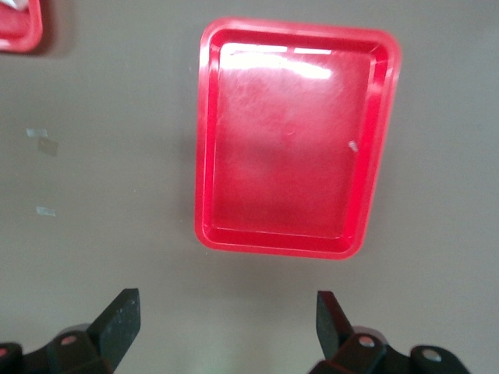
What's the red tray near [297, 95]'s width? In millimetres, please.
I'd estimate 263 mm.
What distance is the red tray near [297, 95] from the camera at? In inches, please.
Roughly 17.2 in from the viewpoint.
